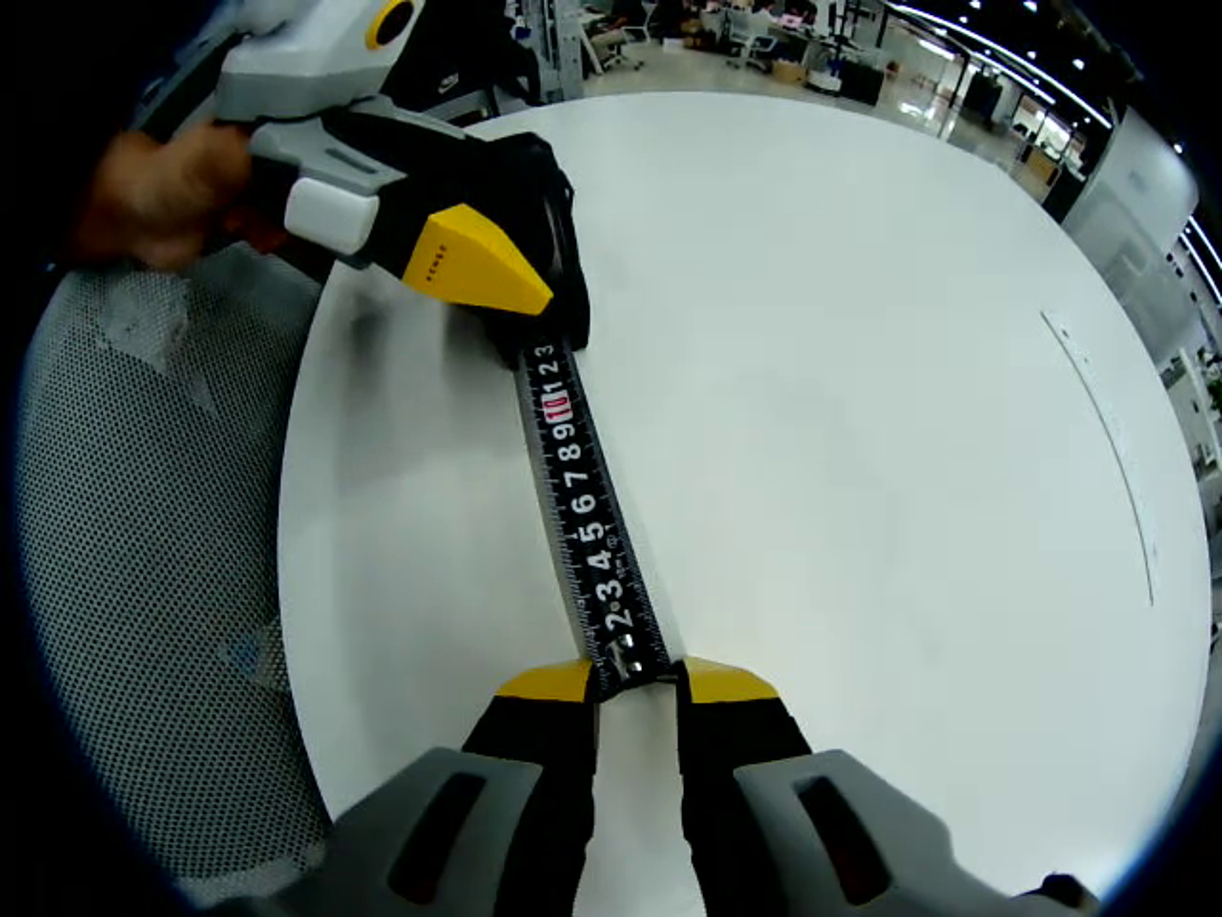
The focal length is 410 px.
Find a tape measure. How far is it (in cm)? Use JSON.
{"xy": [617, 629], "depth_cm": 11.9}
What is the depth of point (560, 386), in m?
0.149
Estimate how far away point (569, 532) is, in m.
0.130
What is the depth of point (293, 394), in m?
0.182
